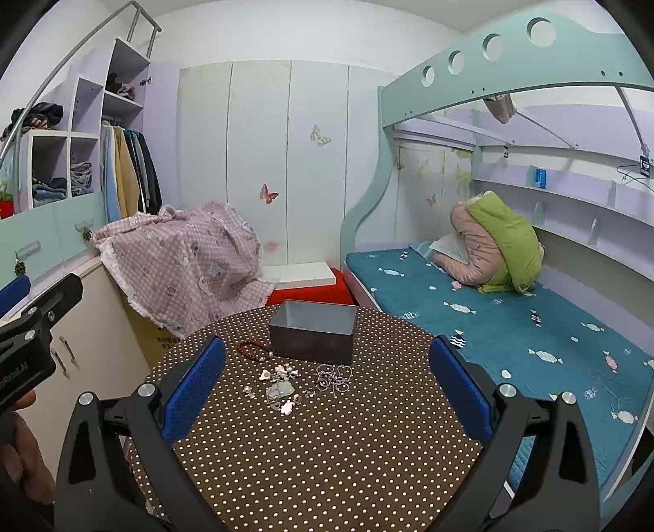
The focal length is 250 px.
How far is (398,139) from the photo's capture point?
157.8cm

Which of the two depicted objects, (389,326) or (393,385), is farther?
(389,326)

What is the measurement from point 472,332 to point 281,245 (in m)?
1.284

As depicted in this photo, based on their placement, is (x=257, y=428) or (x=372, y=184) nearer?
(x=257, y=428)

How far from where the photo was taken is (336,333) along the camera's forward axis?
38.2 centimetres

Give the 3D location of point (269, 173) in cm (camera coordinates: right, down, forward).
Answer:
(-36.6, -59.8, 151.7)

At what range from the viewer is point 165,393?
64mm

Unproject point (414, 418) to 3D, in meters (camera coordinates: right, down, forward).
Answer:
(0.121, 0.207, 0.288)

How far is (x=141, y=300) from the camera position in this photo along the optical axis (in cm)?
86.1

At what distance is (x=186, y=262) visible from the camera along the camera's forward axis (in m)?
0.855

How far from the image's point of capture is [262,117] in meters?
1.372

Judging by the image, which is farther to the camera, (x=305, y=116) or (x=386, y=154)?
(x=386, y=154)

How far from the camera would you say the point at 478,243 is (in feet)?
3.993

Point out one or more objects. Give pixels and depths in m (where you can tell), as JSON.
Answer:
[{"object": "round table", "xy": [327, 442], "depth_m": 0.260}, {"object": "checked pink cloth", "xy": [184, 262], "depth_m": 0.854}, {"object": "teal mattress", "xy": [491, 327], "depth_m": 0.900}, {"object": "red bead bracelet", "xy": [254, 350]}, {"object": "silver chain", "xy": [333, 379]}, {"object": "grey metal box", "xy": [314, 337], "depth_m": 0.391}]

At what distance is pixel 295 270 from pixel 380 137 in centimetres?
107.5

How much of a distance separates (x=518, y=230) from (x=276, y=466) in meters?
1.501

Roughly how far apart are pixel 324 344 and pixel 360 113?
1608mm

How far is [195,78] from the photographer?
3.777 ft
